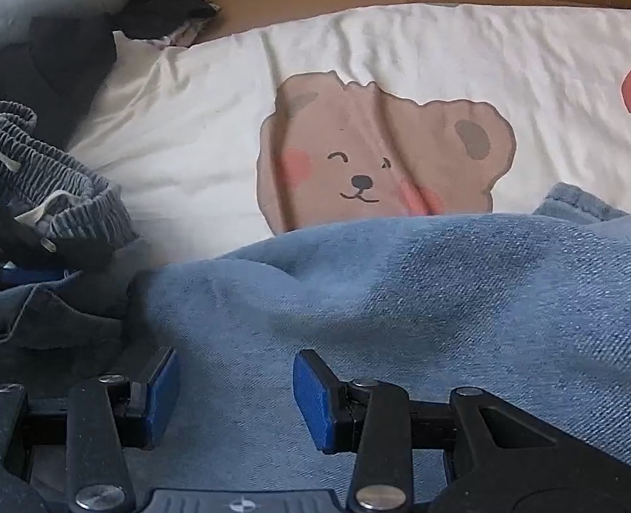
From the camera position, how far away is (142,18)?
0.54 metres

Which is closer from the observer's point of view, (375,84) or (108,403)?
(108,403)

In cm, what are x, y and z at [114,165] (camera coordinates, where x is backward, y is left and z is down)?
(-43.1, 19.3, -8.8)

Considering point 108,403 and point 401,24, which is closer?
point 108,403

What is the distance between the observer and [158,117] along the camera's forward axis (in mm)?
452

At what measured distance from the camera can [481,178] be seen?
30.1 cm

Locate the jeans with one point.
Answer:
(475, 312)

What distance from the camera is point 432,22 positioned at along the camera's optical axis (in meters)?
0.40

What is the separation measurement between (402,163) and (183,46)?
0.38 metres

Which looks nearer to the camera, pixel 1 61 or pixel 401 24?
pixel 401 24

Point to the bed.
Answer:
(411, 42)

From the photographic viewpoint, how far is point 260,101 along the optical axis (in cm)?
40.5

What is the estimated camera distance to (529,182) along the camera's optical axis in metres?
0.29

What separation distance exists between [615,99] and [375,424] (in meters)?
0.34

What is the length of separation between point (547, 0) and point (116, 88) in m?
0.47

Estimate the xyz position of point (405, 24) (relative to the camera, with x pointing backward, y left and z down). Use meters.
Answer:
(-0.408, -0.090, -0.215)

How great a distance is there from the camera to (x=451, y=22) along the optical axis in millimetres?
392

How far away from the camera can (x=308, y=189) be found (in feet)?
1.12

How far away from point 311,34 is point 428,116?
0.17 m
